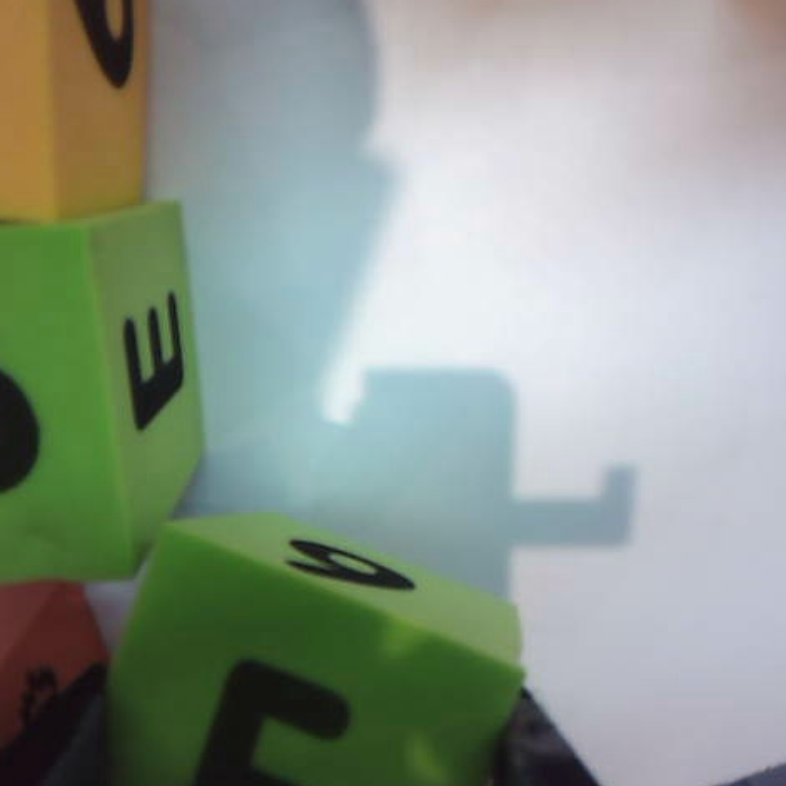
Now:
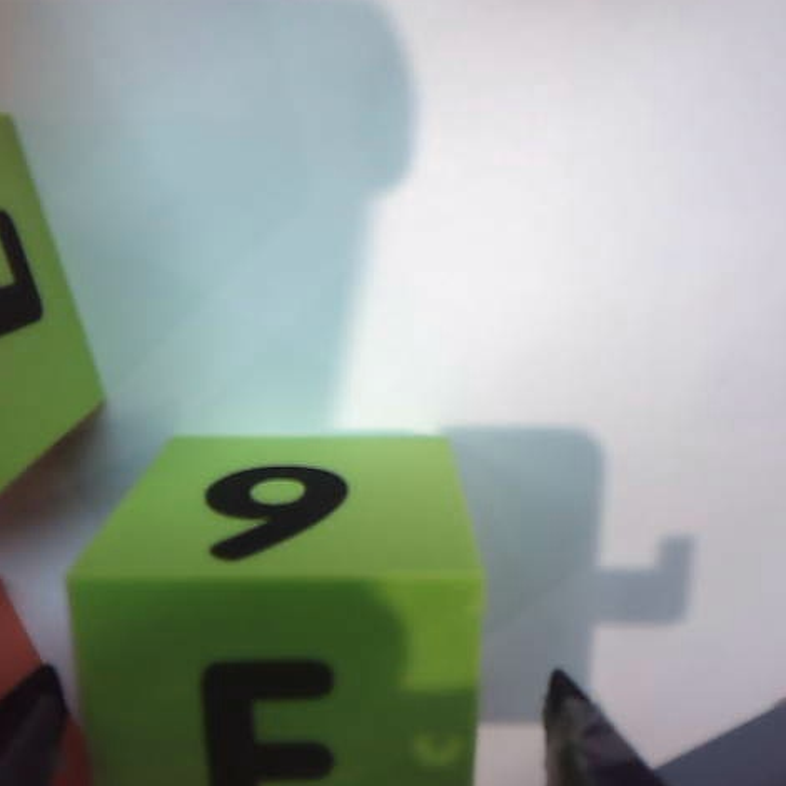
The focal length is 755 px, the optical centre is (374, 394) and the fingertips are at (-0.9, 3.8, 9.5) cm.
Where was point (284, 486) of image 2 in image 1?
[358, 564]
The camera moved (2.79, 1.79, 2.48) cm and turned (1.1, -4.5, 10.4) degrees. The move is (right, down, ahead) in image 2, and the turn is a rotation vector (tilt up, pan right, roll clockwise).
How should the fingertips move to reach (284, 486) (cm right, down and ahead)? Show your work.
In image 1: (358, 564)
Lens distortion: small
With the camera's turn undone = (358, 564) rotated by (-1.1, 4.5, -10.4) degrees = (450, 574)
Parallax in x = 450 - 284 = 166 px
Pixels from centre = 450 - 374 = 76 px
Depth = (focal length * move right - pixels from centre * move ahead) / parallax = (755 * 2.79 - 76 * 2.48) / 166 = (2106.45 - 188.48) / 166 = 1917.97 / 166 = 11.6 cm
Right of the camera = (x - centre x) * depth / focal length = (284 - 374) * 11.6 / 755 = -1.4 cm
Down from the camera = (y - centre y) * depth / focal length = (486 - 394) * 11.6 / 755 = 1.4 cm
Offset = (right, down, depth) - fingertips = (-1.4, 1.4, 11.6) - (-0.9, 3.8, 9.5) = (-0.5, -2.4, 2.1) cm
Between the fingers? no
